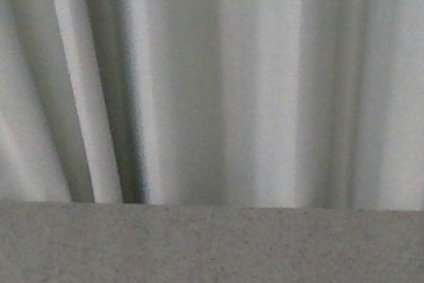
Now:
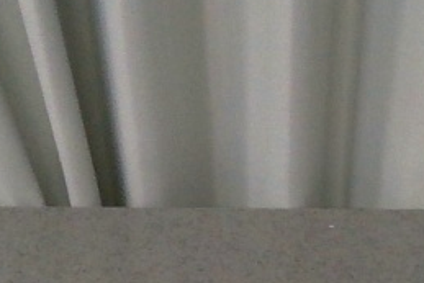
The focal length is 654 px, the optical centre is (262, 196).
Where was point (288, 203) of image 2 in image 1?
[294, 203]
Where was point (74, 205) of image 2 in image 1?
[99, 201]
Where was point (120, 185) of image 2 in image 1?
[140, 184]
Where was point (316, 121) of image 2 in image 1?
[321, 127]
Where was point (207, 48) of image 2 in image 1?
[222, 59]
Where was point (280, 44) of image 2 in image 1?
[289, 56]
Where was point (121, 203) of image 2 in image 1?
[142, 200]
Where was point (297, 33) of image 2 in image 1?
[304, 46]
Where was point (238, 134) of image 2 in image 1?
[249, 139]
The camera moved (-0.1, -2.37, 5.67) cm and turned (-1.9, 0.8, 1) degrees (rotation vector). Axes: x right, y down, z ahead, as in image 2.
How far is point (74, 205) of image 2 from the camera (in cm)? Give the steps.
Match in image 1: (99, 201)
Lens distortion: small
Without the rotation = (99, 201) rotated by (1.9, -0.8, -1) degrees = (89, 182)
Parallax in y = 182 - 205 = -23 px
Pixels from centre = 182 - 196 = -14 px
Depth = (focal length * move down - pixels from centre * move ahead) / parallax = (654 * (-2.37) - (-14) * 5.67) / (-23) = (-1549.98 - (-79.38)) / (-23) = -1470.6 / (-23) = 63.9 cm
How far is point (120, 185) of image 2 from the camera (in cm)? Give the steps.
Match in image 1: (140, 184)
Lens distortion: small
Without the rotation = (140, 184) rotated by (1.9, -0.8, -1) degrees = (130, 164)
Parallax in y = 164 - 185 = -21 px
Pixels from centre = 164 - 196 = -32 px
Depth = (focal length * move down - pixels from centre * move ahead) / parallax = (654 * (-2.37) - (-32) * 5.67) / (-21) = (-1549.98 - (-181.44)) / (-21) = -1368.54 / (-21) = 65.2 cm
